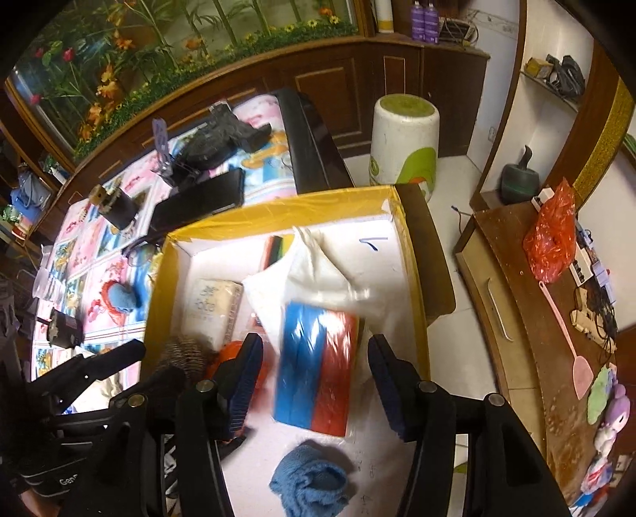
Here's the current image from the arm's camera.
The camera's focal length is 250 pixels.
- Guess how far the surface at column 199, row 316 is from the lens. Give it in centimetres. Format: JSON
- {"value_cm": 20.1}
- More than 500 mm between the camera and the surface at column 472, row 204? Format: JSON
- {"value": true}
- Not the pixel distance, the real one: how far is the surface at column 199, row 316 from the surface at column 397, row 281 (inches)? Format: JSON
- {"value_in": 6.8}
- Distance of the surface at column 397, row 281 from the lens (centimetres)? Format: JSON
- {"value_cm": 18.7}
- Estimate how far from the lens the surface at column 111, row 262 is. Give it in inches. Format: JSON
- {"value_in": 12.1}
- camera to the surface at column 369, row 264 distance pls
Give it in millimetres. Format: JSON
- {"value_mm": 200}
